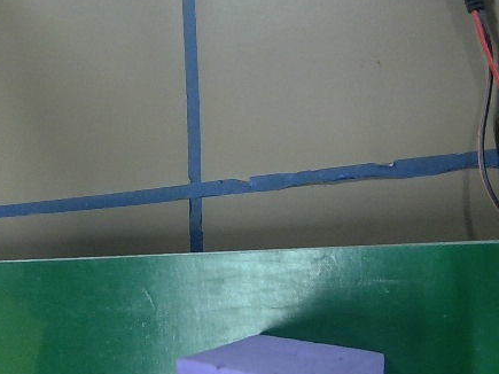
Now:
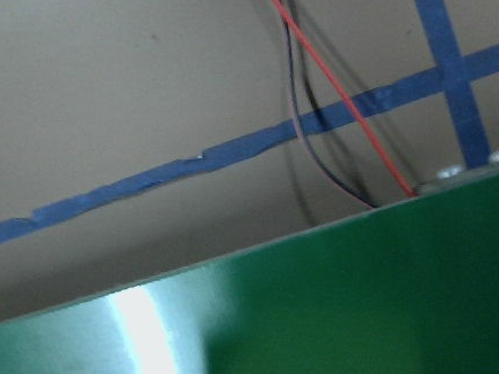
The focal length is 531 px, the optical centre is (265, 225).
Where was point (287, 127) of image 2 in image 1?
[471, 157]
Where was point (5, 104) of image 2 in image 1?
[249, 92]
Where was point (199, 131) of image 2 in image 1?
[395, 144]
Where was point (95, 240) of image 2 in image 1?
[292, 210]
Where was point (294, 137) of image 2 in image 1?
[475, 166]
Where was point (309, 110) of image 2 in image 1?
[493, 147]
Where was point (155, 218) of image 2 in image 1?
[342, 205]
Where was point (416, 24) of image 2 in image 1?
out of view
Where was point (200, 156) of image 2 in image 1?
[391, 164]
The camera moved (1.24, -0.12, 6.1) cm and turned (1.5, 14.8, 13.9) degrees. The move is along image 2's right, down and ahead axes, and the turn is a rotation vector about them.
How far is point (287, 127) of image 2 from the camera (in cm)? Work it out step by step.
In image 1: (471, 157)
Lens distortion: small
Corrected for the turn = (471, 157) rotated by (-1.5, -14.8, -13.9) degrees = (306, 146)
Shift in x = 306 - 287 = 19 px
Pixels from centre = 306 - 265 = 41 px
Depth = (focal length * move right - pixels from centre * move ahead) / shift = (531 * 1.24 - 41 * 6.1) / 19 = (658.44 - 250.1) / 19 = 408.34 / 19 = 21.5 cm
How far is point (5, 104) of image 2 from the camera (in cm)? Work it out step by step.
In image 1: (249, 92)
Lens distortion: small
Corrected for the turn = (249, 92) rotated by (-1.5, -14.8, -13.9) degrees = (77, 126)
Shift in x = 77 - 5 = 72 px
Pixels from centre = 77 - 265 = -188 px
Depth = (focal length * move right - pixels from centre * move ahead) / shift = (531 * 1.24 - (-188) * 6.1) / 72 = (658.44 - (-1146.8)) / 72 = 1805.24 / 72 = 25.1 cm
